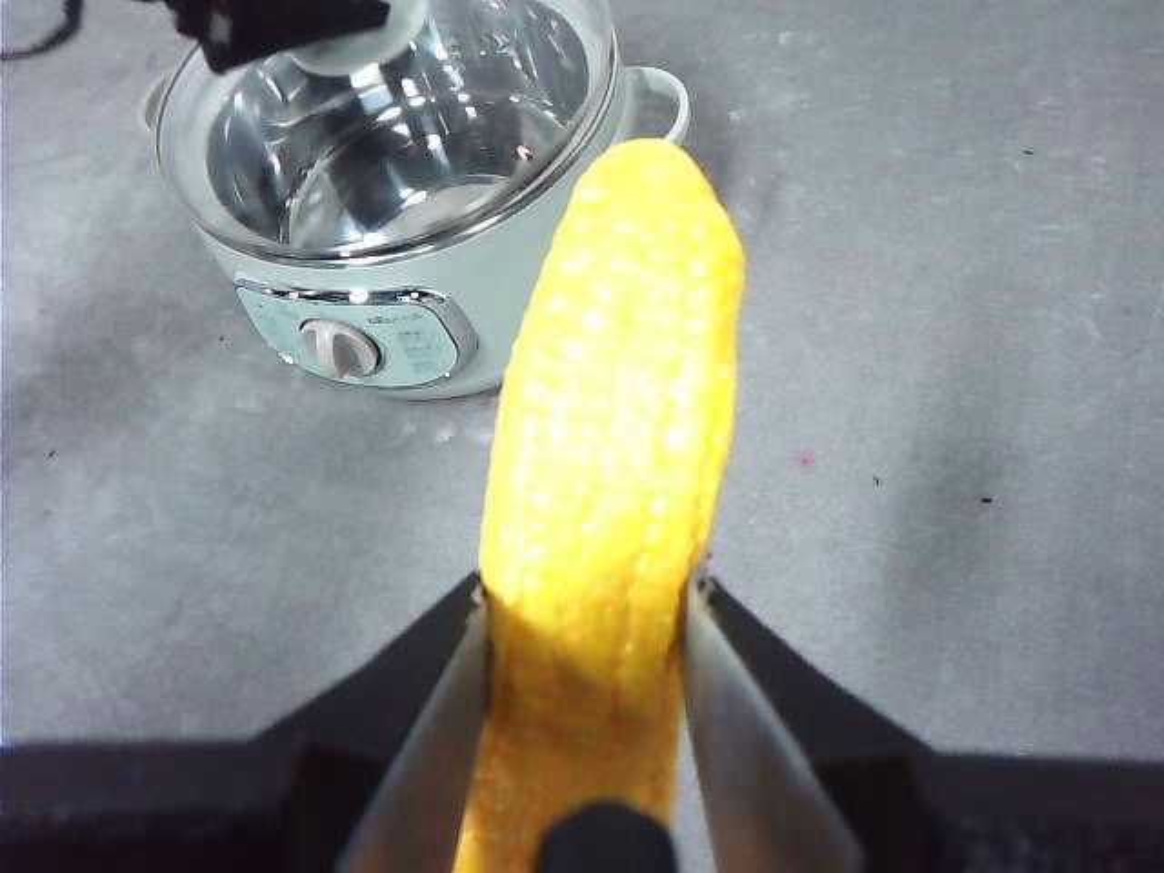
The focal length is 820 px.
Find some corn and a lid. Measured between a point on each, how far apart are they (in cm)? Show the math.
Corn: at (612, 441), depth ≈ 11.5 cm
Lid: at (301, 159), depth ≈ 48.5 cm
Offset across the image ≈ 24.0 cm
Depth offset = 48.5 − 11.5 = 37.0 cm
Straight-line distance = √(offset across the image² + depth offset²) = √(24.0² + 37.0²) = 44.1 cm
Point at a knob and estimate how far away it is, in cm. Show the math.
Pixel: (337, 346)
Edge pixels: (300, 338), (378, 364)
Apparent size = √((378 − 300)² + (364 − 338)²) = 82 px
Actual size ≈ 4.0 cm
Distance = focal length × actual size ÷ apparent size = 820 × 4.0 ÷ 82 = 40.0 cm
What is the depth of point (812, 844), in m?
0.079
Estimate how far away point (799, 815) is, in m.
0.081
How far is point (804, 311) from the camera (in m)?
0.483
